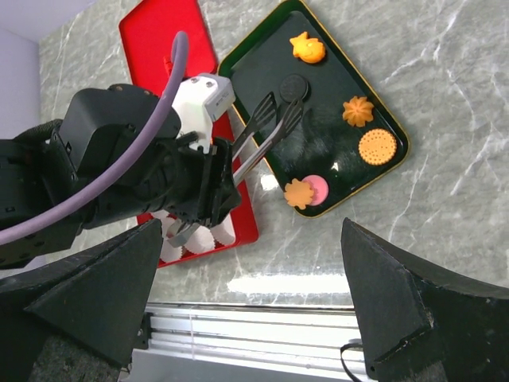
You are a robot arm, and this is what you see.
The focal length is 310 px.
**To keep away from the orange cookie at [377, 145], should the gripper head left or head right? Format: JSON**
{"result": "left"}

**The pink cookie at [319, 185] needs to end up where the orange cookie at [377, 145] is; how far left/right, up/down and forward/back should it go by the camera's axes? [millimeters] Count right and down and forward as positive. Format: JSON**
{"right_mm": 71, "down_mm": -53, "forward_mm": -38}

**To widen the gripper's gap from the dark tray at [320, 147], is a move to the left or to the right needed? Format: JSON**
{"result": "left"}

